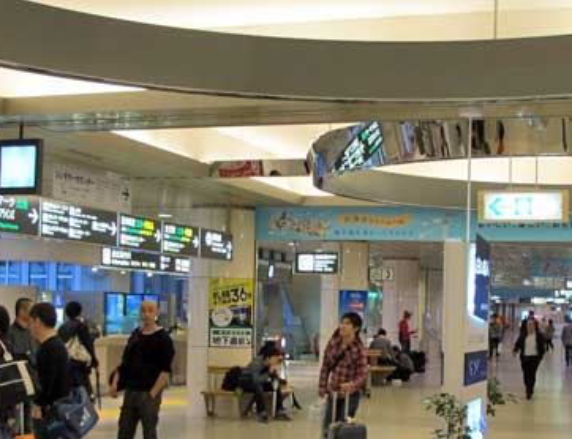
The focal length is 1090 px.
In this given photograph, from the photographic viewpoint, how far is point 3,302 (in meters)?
20.9

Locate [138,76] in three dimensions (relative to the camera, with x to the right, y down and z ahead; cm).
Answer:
(-97, -94, 732)

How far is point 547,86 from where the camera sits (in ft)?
24.3

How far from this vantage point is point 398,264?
30.2 m

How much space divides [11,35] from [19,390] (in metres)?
2.33

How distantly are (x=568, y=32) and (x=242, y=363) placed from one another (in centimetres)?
1102

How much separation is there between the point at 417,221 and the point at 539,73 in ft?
37.8

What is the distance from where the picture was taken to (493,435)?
47.0ft

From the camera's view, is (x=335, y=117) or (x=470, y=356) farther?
(x=335, y=117)

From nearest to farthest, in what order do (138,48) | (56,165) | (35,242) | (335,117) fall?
(138,48) → (335,117) → (56,165) → (35,242)

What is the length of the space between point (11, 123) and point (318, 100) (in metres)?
3.83

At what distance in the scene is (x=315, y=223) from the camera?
18.9 m

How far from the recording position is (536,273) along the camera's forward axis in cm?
3545

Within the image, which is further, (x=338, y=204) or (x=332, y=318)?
(x=332, y=318)

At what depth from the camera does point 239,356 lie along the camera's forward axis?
1826cm

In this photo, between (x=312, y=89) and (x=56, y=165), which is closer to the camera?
(x=312, y=89)

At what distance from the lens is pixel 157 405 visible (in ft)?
31.2

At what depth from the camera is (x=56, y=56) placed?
275 inches

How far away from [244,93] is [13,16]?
155cm

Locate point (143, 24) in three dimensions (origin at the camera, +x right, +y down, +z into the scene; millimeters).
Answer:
(-935, -1276, 7310)

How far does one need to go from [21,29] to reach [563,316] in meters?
60.3

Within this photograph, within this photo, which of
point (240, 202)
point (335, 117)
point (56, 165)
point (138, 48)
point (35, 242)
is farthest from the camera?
point (35, 242)

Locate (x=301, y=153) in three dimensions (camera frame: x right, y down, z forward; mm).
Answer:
(219, -923, 15575)
